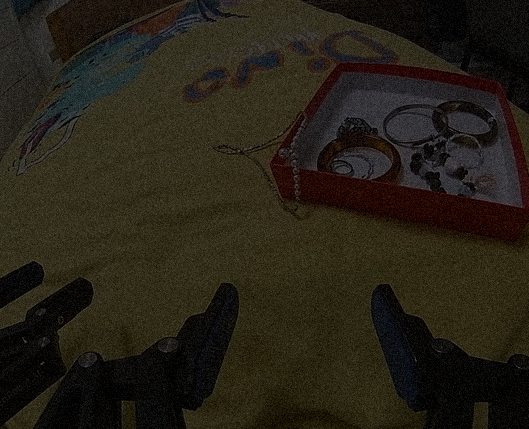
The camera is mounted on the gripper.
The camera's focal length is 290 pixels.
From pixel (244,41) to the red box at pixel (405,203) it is 61.7 cm.
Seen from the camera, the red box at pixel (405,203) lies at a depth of 17.8 cm.
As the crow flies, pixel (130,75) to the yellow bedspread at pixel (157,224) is 62.1 cm.
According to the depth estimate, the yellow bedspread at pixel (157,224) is 25.4 cm from the camera.
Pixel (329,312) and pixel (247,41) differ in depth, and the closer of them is pixel (329,312).
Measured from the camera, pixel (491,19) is 54.3 cm away.
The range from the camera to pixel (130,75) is 65.8 cm.
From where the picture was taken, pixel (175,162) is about 30.8 cm away.
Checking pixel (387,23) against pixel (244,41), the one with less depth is pixel (244,41).
